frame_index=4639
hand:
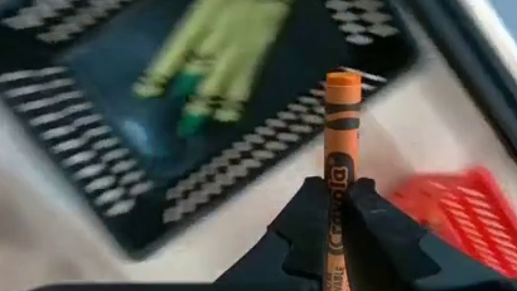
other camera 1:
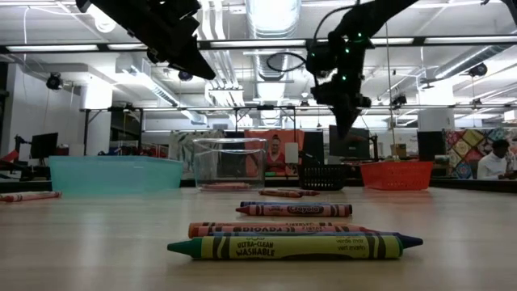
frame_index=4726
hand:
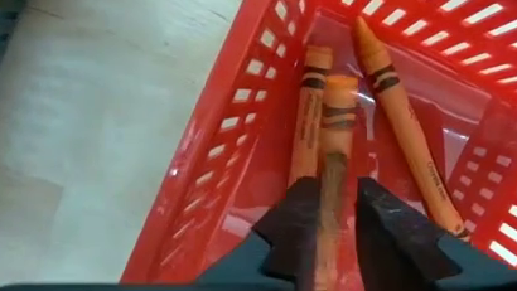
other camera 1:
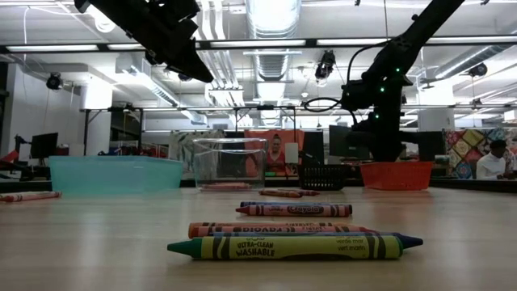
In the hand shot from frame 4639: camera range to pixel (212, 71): 208 mm
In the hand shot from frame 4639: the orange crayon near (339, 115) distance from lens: 93 mm
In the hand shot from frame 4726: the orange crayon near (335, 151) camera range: 122 mm
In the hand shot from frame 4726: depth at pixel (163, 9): 133 mm
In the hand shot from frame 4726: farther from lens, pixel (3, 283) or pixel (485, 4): pixel (3, 283)
